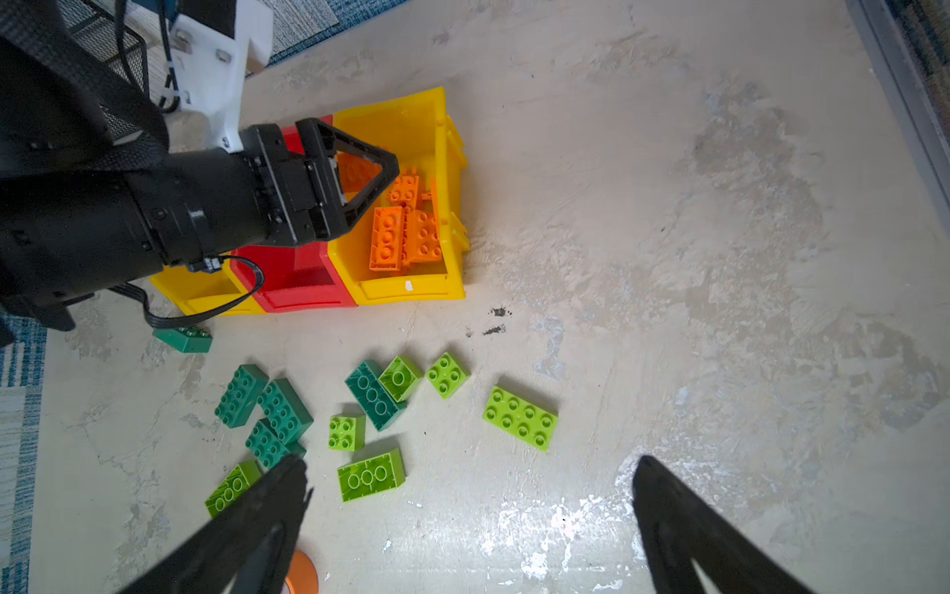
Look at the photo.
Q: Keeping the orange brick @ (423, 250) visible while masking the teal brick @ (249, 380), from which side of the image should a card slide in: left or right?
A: left
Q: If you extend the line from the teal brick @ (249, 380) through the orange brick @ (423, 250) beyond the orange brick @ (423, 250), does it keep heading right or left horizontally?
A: right
